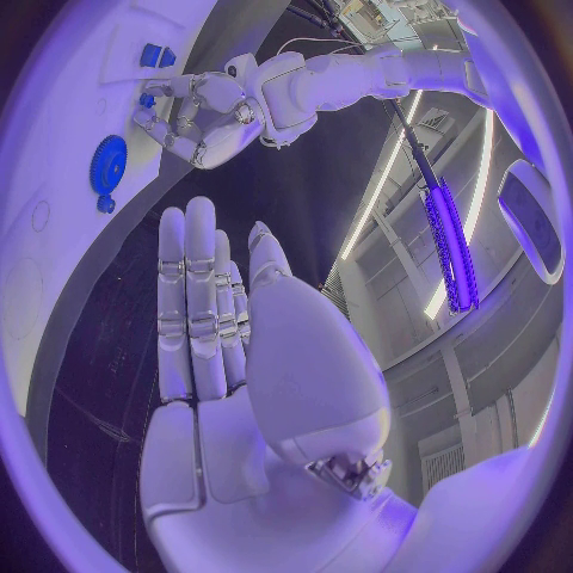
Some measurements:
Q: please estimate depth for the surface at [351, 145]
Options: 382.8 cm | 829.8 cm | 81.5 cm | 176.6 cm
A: 81.5 cm
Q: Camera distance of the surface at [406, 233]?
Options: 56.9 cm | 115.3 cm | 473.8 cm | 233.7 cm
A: 233.7 cm
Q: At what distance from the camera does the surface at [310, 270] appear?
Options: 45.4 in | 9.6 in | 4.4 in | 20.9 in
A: 45.4 in
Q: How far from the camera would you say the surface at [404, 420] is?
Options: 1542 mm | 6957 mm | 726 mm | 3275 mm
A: 1542 mm
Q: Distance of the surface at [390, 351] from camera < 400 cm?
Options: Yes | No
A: Yes
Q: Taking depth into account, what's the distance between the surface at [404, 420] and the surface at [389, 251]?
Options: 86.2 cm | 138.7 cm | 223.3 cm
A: 223.3 cm
